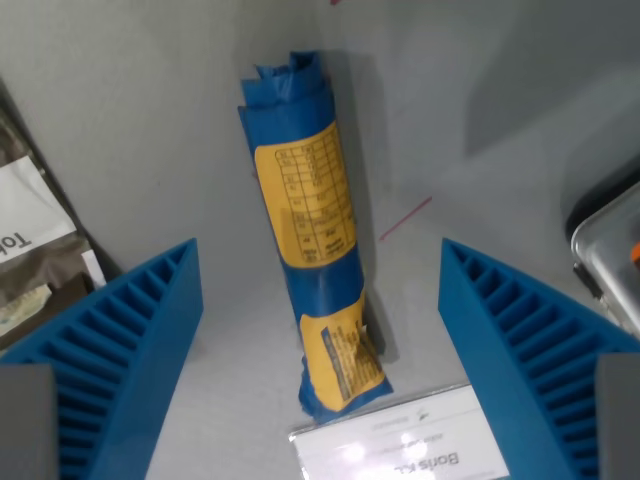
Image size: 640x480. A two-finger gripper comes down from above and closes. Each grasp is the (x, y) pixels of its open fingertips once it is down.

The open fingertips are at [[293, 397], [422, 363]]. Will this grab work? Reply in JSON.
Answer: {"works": false, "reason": "off_balance"}

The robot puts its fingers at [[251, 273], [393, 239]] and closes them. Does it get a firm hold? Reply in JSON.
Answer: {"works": true}

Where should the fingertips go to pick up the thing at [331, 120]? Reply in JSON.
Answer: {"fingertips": [[257, 257], [384, 231]]}

